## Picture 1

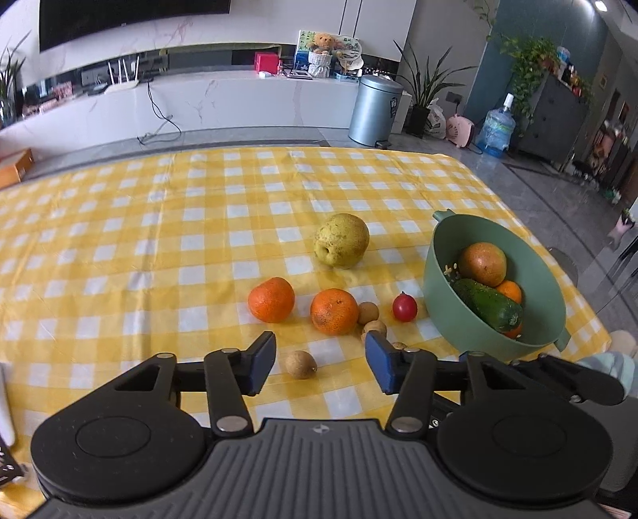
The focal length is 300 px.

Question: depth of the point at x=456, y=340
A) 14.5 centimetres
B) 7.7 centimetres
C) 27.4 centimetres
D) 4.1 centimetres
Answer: C

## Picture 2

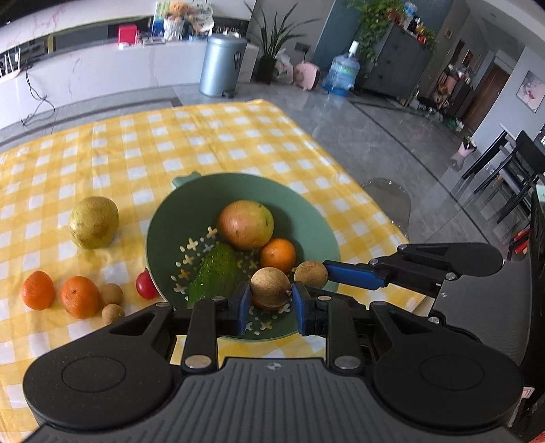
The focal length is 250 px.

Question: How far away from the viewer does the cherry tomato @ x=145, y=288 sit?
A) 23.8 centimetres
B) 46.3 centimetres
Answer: A

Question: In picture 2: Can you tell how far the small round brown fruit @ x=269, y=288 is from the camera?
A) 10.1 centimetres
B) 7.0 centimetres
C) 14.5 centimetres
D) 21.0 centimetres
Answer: C

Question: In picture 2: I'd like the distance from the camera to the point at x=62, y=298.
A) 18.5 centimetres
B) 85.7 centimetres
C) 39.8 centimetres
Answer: A

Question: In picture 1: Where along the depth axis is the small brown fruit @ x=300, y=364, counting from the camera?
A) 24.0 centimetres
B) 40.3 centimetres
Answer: A

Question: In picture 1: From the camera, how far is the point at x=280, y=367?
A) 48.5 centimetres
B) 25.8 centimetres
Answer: B

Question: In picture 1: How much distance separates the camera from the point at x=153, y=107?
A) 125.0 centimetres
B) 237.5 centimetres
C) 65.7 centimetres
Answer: A

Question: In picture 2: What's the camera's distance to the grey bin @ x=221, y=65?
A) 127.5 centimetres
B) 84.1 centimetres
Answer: A

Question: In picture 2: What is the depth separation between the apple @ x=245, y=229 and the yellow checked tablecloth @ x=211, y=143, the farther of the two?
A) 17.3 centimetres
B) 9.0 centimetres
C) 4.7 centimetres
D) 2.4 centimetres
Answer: A

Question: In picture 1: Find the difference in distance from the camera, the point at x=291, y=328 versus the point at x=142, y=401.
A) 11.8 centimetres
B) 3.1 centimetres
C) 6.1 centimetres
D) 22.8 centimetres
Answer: D

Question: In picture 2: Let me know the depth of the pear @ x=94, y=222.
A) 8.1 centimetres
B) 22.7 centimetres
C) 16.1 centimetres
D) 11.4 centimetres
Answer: B

